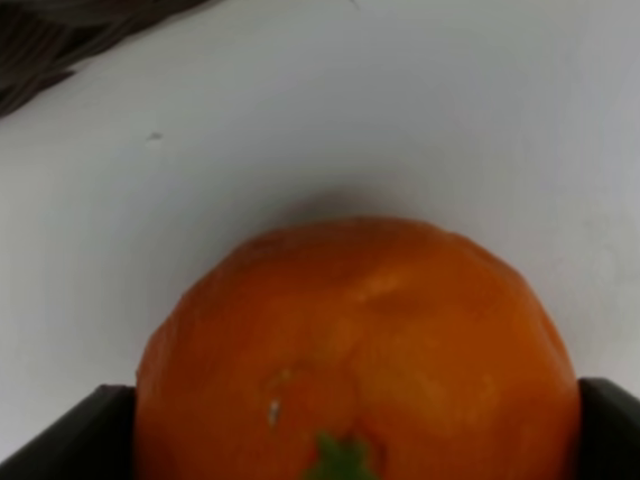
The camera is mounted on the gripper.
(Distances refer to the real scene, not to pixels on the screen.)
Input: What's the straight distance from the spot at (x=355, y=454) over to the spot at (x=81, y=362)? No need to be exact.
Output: roughly 9 cm
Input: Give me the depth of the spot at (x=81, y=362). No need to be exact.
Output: roughly 15 cm
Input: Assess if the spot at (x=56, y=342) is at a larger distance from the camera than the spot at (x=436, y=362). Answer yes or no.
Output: yes
